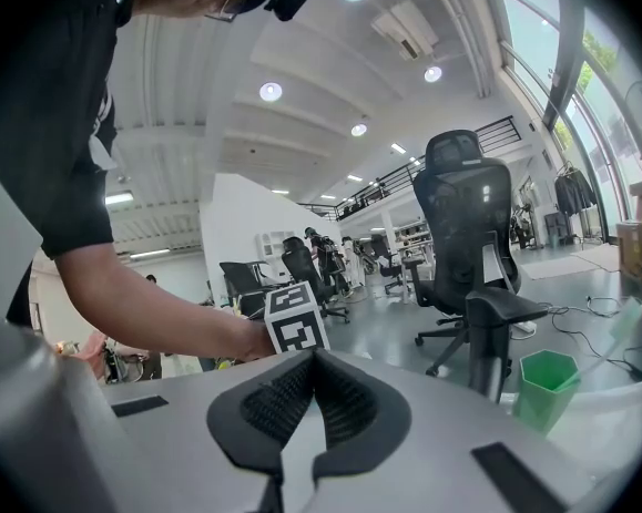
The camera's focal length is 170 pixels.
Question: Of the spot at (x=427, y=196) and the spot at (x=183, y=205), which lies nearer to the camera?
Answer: the spot at (x=427, y=196)

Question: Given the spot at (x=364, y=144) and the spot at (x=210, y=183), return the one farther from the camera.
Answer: the spot at (x=364, y=144)

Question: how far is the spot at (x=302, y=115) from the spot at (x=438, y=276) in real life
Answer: 6.42 m

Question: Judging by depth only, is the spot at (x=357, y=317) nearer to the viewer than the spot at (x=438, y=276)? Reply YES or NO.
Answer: NO

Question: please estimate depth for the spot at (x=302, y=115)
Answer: 4.78 m

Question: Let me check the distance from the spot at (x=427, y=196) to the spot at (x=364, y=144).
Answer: 7.02 m

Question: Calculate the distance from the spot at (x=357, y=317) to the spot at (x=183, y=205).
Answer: 3.85 m

